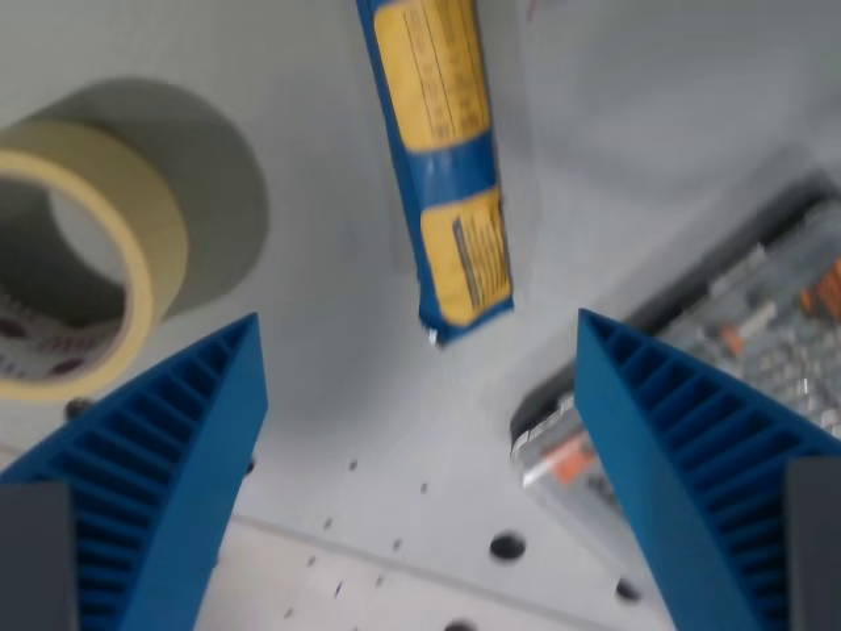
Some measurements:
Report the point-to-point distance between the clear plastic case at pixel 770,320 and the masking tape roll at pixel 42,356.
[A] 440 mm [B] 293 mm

[B]

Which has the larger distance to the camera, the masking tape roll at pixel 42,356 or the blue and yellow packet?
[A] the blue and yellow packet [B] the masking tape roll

[B]

